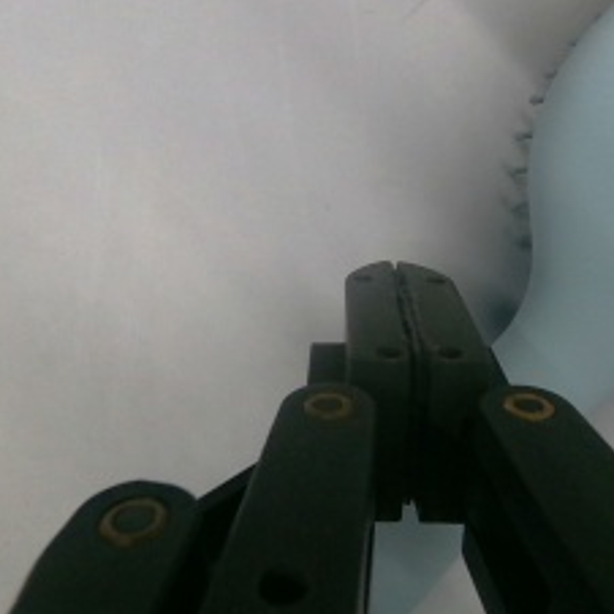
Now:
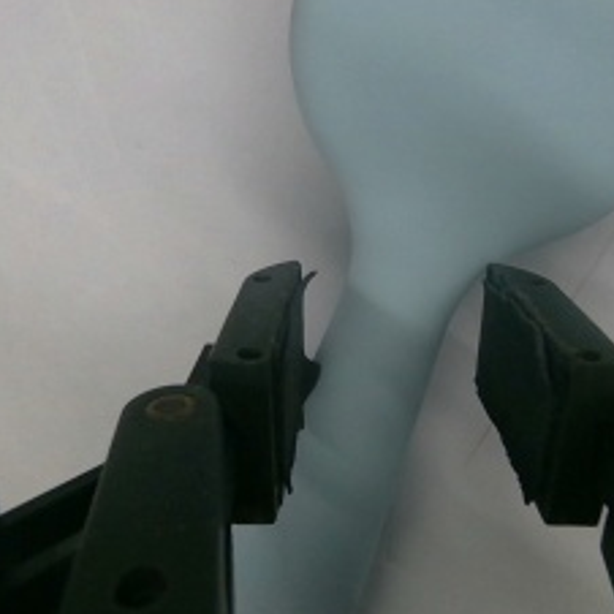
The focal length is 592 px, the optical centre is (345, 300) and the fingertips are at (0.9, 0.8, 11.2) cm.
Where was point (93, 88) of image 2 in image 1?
[292, 138]
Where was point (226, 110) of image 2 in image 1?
[425, 191]
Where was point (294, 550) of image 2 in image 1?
out of view
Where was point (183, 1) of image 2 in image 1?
[403, 72]
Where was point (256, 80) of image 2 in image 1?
[462, 168]
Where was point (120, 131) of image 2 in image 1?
[312, 188]
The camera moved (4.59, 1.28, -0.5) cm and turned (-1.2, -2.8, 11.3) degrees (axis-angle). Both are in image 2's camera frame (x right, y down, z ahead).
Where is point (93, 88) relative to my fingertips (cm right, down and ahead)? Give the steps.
Match in image 1: (292, 138)
Lens distortion: small
Corrected for the turn = (292, 138) rotated by (1.2, 2.8, -11.3) degrees = (289, 136)
Parallax in x = 289 - 93 = 196 px
Pixels from centre = 289 - 345 = -56 px
Depth = (focal length * move right - pixels from centre * move ahead) / parallax = (592 * 4.59 - (-56) * (-0.5)) / 196 = (2717.28 - 28) / 196 = 2689.28 / 196 = 13.7 cm
Right of the camera = (x - centre x) * depth / focal length = (93 - 345) * 13.7 / 592 = -5.8 cm
Down from the camera = (y - centre y) * depth / focal length = (88 - 300) * 13.7 / 592 = -4.9 cm
Offset = (right, down, depth) - fingertips = (-5.8, -4.9, 13.7) - (0.9, 0.8, 11.2) = (-6.7, -5.7, 2.5) cm
Between the fingers? no
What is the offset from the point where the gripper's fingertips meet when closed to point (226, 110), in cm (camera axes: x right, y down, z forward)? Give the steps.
Match in image 1: (425, 191)
Lens distortion: small
Corrected for the turn = (425, 191) rotated by (1.2, 2.8, -11.3) degrees = (430, 161)
Parallax in x = 430 - 226 = 204 px
Pixels from centre = 430 - 345 = 85 px
Depth = (focal length * move right - pixels from centre * move ahead) / parallax = (592 * 4.59 - 85 * (-0.5)) / 204 = (2717.28 - (-42.5)) / 204 = 2759.78 / 204 = 13.5 cm
Right of the camera = (x - centre x) * depth / focal length = (226 - 345) * 13.5 / 592 = -2.7 cm
Down from the camera = (y - centre y) * depth / focal length = (110 - 300) * 13.5 / 592 = -4.3 cm
Offset = (right, down, depth) - fingertips = (-2.7, -4.3, 13.5) - (0.9, 0.8, 11.2) = (-3.6, -5.1, 2.3) cm
Between the fingers? no
